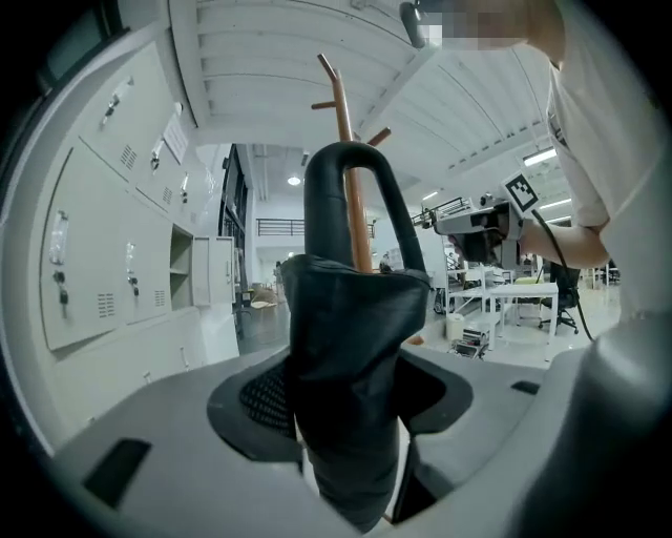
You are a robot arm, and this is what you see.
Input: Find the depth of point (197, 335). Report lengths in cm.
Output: Approximately 73.3 cm.
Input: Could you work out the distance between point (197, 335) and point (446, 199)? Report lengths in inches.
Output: Approximately 344.3 in.
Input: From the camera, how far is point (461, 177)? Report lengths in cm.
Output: Approximately 234.0 cm.
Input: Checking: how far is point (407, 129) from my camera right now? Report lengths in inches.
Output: Approximately 65.0 in.
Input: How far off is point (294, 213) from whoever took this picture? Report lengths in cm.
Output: Approximately 726.9 cm.
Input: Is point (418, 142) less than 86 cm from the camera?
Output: No.
